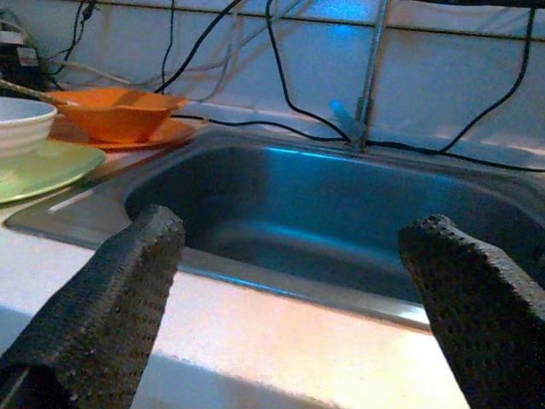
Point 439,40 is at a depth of 510 mm.
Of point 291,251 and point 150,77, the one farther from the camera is point 150,77.
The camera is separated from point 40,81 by 691 mm.
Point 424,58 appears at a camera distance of 526 mm.
